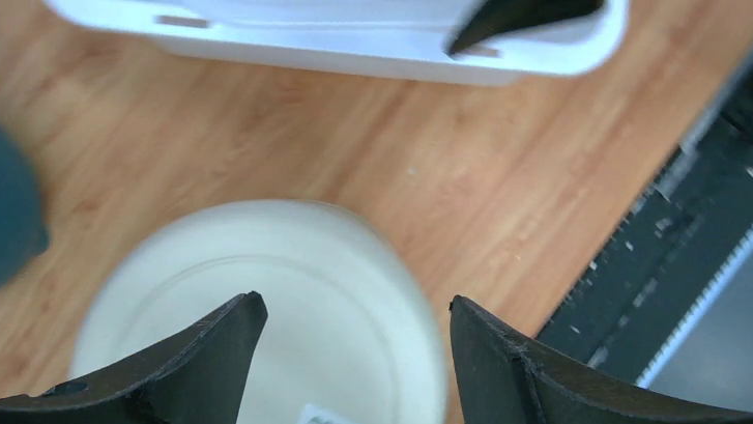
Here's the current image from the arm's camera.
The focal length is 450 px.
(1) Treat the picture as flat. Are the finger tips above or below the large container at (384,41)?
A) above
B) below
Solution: B
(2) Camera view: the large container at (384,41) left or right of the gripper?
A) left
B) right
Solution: B
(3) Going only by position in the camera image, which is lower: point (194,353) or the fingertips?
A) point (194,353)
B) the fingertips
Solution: A
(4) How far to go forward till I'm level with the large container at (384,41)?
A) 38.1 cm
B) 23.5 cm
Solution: B
